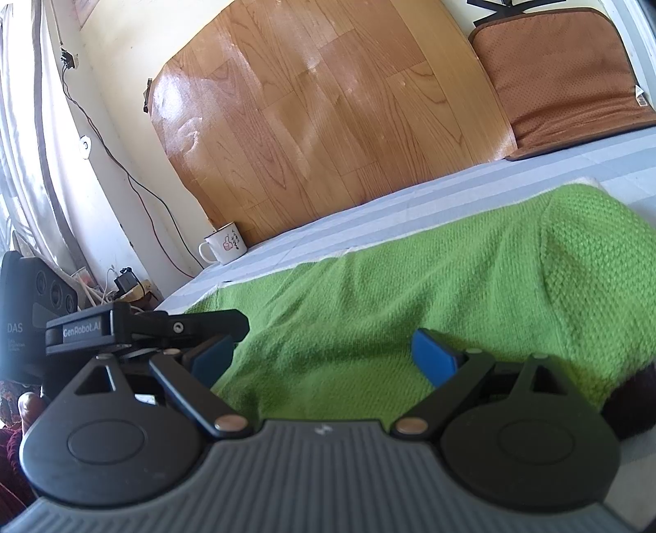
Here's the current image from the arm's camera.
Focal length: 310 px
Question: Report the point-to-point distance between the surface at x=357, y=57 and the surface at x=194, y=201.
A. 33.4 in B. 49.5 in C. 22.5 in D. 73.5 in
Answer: C

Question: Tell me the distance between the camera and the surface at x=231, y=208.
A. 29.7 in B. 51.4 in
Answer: A

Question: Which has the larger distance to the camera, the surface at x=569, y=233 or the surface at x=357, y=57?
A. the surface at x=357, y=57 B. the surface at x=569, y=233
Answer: A

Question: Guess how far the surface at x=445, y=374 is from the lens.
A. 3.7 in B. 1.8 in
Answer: A

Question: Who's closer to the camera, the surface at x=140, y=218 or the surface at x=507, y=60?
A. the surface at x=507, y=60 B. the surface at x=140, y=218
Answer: A

